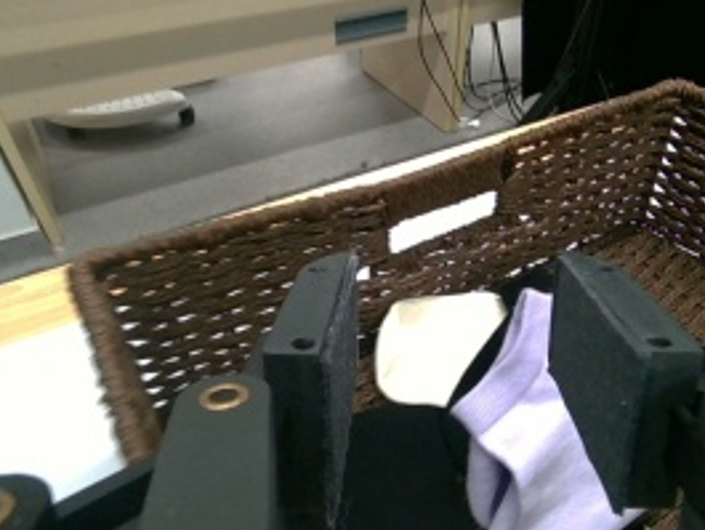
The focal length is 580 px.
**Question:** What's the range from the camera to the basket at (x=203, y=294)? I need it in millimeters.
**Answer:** about 287 millimeters

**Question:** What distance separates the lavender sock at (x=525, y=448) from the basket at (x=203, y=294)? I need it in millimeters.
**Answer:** about 165 millimeters

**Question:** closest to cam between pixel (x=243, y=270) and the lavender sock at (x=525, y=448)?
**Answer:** the lavender sock at (x=525, y=448)

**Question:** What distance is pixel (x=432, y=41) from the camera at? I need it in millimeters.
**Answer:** about 1681 millimeters

